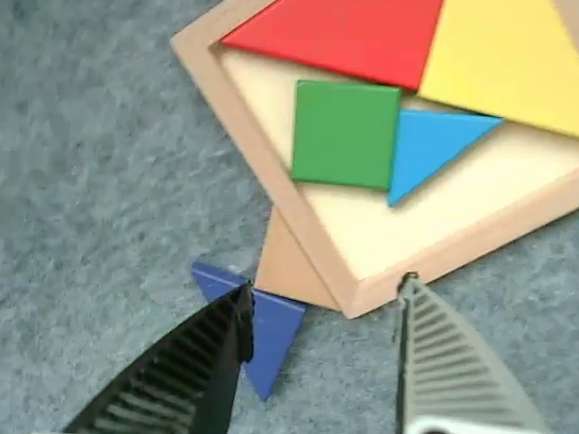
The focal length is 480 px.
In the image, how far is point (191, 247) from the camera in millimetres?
191

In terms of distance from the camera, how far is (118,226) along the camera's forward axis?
0.629 ft

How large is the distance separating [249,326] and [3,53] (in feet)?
0.475

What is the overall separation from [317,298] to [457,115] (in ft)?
0.267

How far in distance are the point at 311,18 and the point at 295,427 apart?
0.163m

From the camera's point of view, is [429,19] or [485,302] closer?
[429,19]

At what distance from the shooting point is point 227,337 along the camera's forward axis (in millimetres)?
107

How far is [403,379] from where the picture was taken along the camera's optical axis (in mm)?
88

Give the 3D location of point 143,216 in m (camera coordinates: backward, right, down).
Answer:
(-0.190, -0.058, 0.000)

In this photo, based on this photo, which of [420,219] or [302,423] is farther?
[302,423]

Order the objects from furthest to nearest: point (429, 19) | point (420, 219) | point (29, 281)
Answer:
point (29, 281) > point (420, 219) > point (429, 19)

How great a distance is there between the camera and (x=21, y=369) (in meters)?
0.211

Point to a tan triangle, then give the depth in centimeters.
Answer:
(284, 272), 18.1 centimeters

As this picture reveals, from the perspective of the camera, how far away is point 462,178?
0.175 metres

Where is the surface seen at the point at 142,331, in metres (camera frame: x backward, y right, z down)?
(-0.201, -0.062, 0.048)

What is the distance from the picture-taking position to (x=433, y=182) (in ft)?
0.577

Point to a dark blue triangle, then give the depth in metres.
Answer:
(270, 333), 0.187 metres

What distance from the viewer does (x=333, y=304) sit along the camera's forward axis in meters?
0.183

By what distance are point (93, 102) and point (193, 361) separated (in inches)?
4.85
